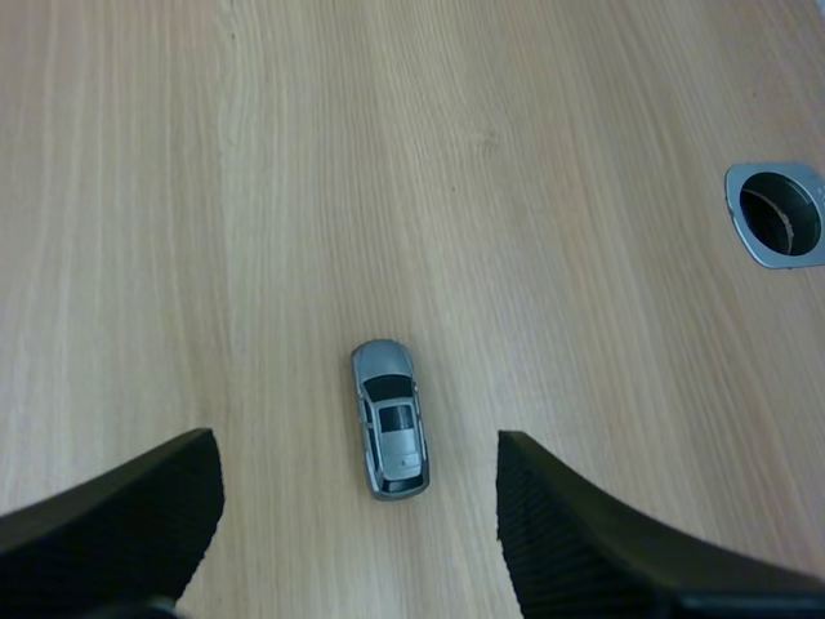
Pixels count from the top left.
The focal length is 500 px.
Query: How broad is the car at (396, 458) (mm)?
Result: I'd say 26 millimetres.
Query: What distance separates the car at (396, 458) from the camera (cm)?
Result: It's roughly 20.1 centimetres from the lens.
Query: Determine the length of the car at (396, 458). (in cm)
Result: 6.6 centimetres or so.
